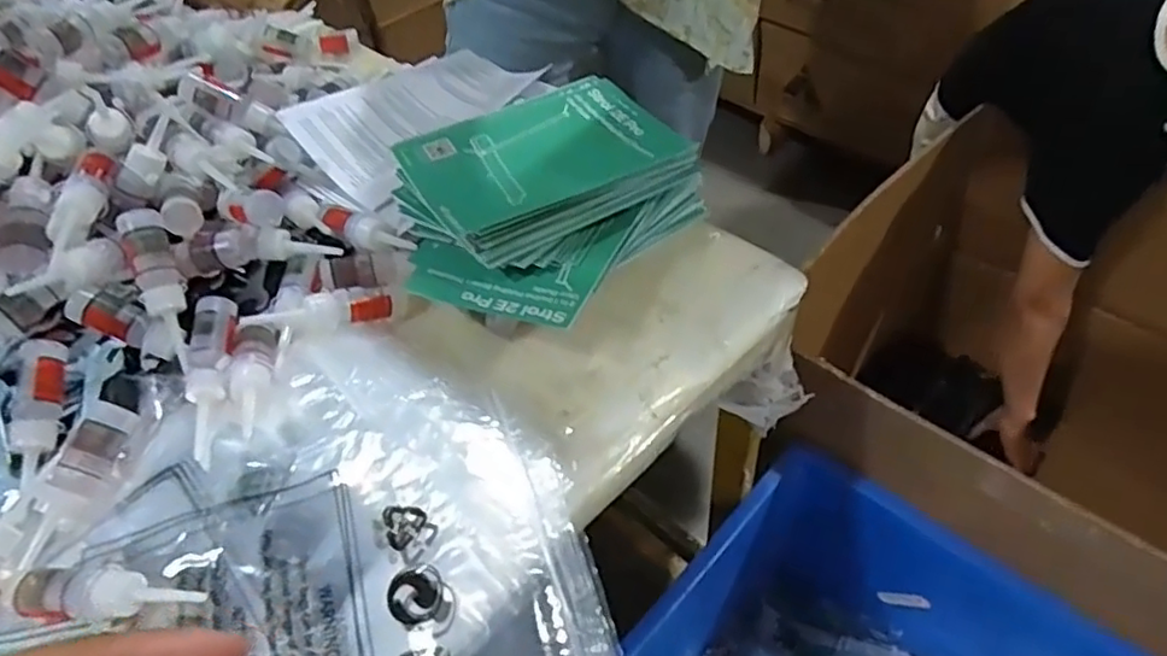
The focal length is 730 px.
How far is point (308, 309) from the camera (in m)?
0.500
